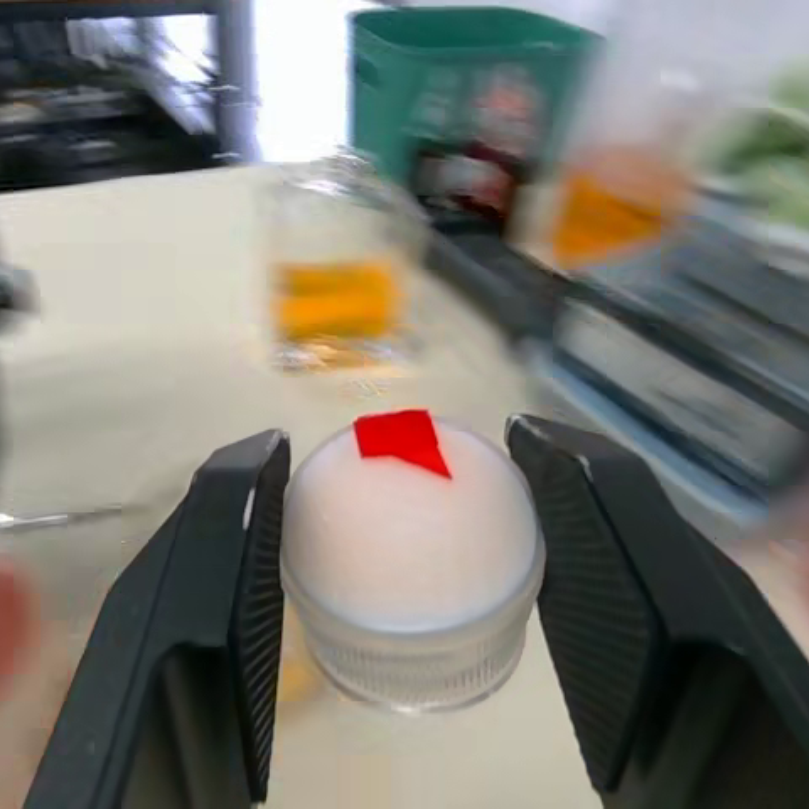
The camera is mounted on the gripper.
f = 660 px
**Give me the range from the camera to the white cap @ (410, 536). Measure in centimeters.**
Approximately 8.0 cm

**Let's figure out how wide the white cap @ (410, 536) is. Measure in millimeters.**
Approximately 33 mm

